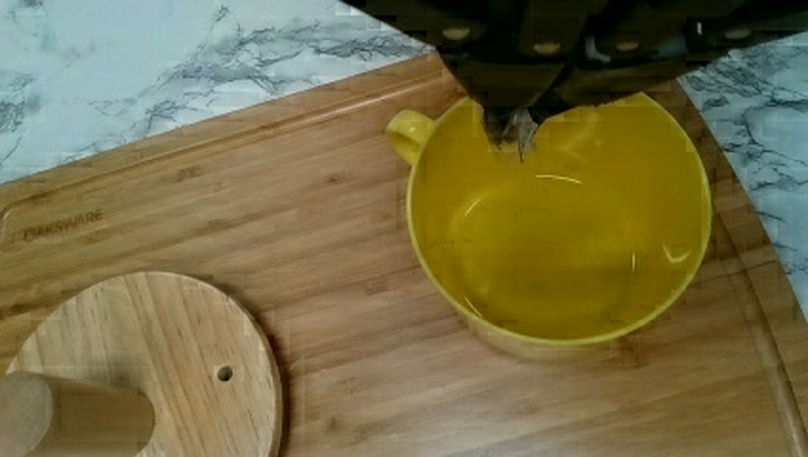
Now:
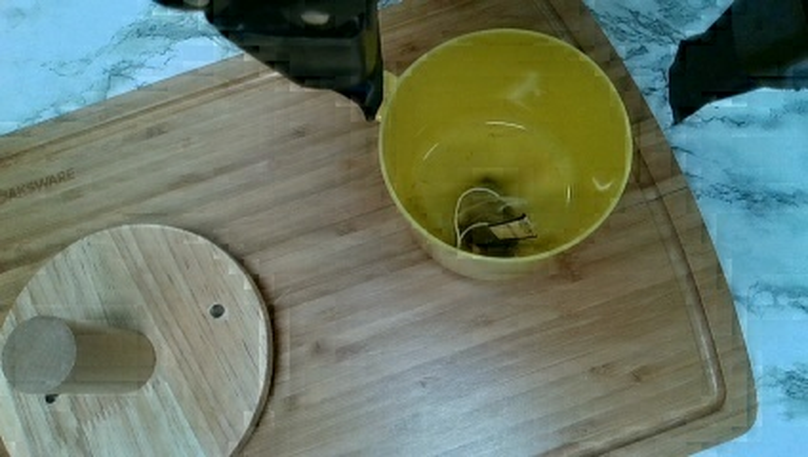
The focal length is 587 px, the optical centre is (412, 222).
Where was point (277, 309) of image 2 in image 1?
[292, 375]
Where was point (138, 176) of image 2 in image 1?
[164, 220]
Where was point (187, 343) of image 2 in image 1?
[190, 408]
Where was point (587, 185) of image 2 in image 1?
[657, 254]
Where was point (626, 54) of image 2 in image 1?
[702, 105]
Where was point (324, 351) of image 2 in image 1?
[341, 428]
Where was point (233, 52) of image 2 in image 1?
[274, 96]
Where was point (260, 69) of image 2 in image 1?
[298, 113]
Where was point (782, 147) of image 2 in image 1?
out of view
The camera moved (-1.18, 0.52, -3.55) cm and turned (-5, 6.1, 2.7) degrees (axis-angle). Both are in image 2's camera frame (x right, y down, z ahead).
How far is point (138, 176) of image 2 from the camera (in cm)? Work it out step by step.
In image 1: (164, 220)
Lens distortion: small
Corrected for the turn = (164, 220) rotated by (5, -6.1, -2.7) degrees = (85, 181)
Disparity in x = 85 - 138 = -53 px
Pixels from centre = 85 - 412 = -327 px
Depth = (focal length · move right - pixels from centre · move ahead) / disparity = (587 · (-1.18) - (-327) · (-3.55)) / (-53) = (-692.66 - 1160.85) / (-53) = -1853.51 / (-53) = 35.0 cm
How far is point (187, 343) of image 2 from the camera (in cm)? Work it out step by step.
In image 1: (190, 408)
Lens distortion: small
Corrected for the turn = (190, 408) rotated by (5, -6.1, -2.7) degrees = (130, 372)
Disparity in x = 130 - 187 = -57 px
Pixels from centre = 130 - 412 = -282 px
Depth = (focal length · move right - pixels from centre · move ahead) / disparity = (587 · (-1.18) - (-282) · (-3.55)) / (-57) = (-692.66 - 1001.1) / (-57) = -1693.76 / (-57) = 29.7 cm
